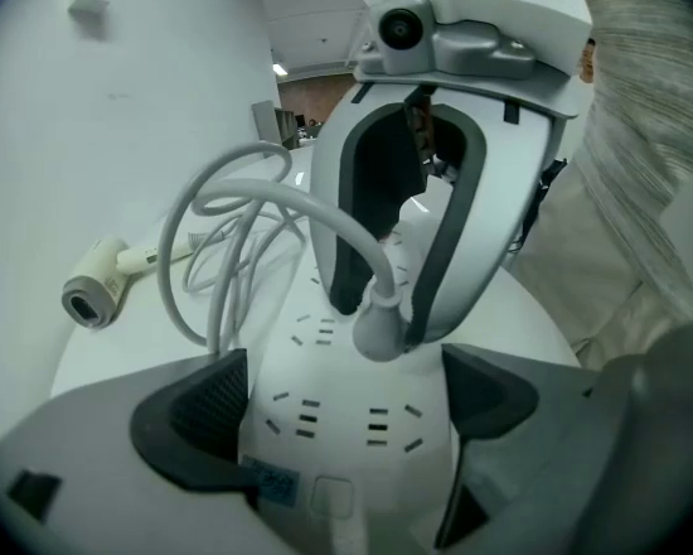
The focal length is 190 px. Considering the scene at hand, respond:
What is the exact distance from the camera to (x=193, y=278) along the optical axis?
0.184m

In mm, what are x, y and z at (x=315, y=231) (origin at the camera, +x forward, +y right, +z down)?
(95, -16, -24)

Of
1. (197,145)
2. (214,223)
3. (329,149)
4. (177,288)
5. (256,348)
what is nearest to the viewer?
(329,149)

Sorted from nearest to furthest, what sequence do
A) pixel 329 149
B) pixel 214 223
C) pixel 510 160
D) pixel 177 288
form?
pixel 510 160 < pixel 329 149 < pixel 177 288 < pixel 214 223

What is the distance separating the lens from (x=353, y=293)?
9.6cm

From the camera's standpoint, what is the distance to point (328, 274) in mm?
92

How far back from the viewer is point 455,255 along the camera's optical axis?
65 mm

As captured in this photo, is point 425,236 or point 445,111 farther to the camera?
point 425,236

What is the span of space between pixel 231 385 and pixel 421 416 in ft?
0.234

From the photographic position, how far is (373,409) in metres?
0.071

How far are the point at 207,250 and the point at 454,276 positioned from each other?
272 mm

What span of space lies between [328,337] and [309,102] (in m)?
5.504

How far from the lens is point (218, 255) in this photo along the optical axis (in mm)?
208

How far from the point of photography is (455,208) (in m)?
0.064

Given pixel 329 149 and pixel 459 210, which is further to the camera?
pixel 329 149

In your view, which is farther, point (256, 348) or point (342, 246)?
point (256, 348)

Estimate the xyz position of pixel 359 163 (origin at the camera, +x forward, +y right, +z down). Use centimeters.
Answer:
(9.2, 0.7, -6.1)

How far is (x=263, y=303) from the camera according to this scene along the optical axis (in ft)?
0.497

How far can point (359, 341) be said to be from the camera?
84 mm

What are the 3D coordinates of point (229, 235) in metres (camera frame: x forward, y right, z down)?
(0.234, -0.160, -0.056)

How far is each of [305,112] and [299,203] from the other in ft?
17.984

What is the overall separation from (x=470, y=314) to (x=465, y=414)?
0.092 metres

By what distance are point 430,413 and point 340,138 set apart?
14.3 cm
